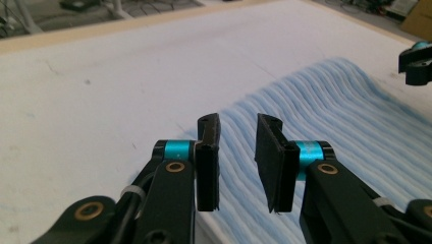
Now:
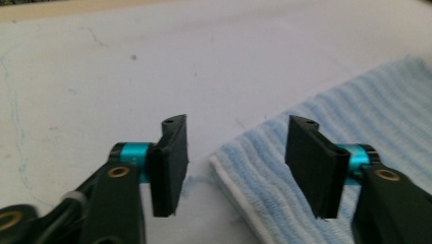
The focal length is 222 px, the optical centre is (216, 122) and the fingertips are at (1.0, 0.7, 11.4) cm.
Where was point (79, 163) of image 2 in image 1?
[39, 174]
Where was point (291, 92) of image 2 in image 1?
[223, 96]
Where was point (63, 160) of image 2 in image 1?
[24, 173]
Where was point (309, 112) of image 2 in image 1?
[243, 110]
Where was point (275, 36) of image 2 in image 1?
[213, 52]
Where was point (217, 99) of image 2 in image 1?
[162, 109]
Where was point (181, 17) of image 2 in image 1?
[131, 44]
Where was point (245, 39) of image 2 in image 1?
[186, 57]
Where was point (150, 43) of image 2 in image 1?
[102, 68]
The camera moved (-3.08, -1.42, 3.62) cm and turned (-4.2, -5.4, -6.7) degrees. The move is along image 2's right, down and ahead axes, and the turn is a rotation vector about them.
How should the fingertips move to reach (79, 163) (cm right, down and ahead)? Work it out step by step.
Same point in image 1: (39, 174)
Lens distortion: small
Corrected for the turn = (39, 174) rotated by (4.2, 5.4, 6.7) degrees = (69, 136)
Shift in y = 136 - 163 = -27 px
Pixels from centre = 136 - 122 = 14 px
Depth = (focal length × move down - pixels from centre × move ahead) / shift = (222 × (-1.42) - 14 × 3.62) / (-27) = (-315.24 - 50.68) / (-27) = -365.92 / (-27) = 13.6 cm
Right of the camera = (x - centre x) × depth / focal length = (79 - 216) × 13.6 / 222 = -8.4 cm
Down from the camera = (y - centre y) × depth / focal length = (163 - 122) × 13.6 / 222 = 2.5 cm
From the fingertips = (right, down, depth) - fingertips = (-8.4, 2.5, 13.6) - (1.0, 0.7, 11.4) = (-9.4, 1.8, 2.2) cm
Between the fingers? no
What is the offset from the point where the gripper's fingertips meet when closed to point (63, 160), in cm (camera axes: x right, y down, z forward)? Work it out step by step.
Same point in image 1: (24, 173)
Lens distortion: small
Corrected for the turn = (24, 173) rotated by (4.2, 5.4, 6.7) degrees = (56, 134)
Shift in y = 134 - 160 = -26 px
Pixels from centre = 134 - 122 = 12 px
Depth = (focal length × move down - pixels from centre × move ahead) / shift = (222 × (-1.42) - 12 × 3.62) / (-26) = (-315.24 - 43.44) / (-26) = -358.68 / (-26) = 13.8 cm
Right of the camera = (x - centre x) × depth / focal length = (63 - 216) × 13.8 / 222 = -9.5 cm
Down from the camera = (y - centre y) × depth / focal length = (160 - 122) × 13.8 / 222 = 2.4 cm
From the fingertips = (right, down, depth) - fingertips = (-9.5, 2.4, 13.8) - (1.0, 0.7, 11.4) = (-10.5, 1.7, 2.4) cm
Between the fingers? no
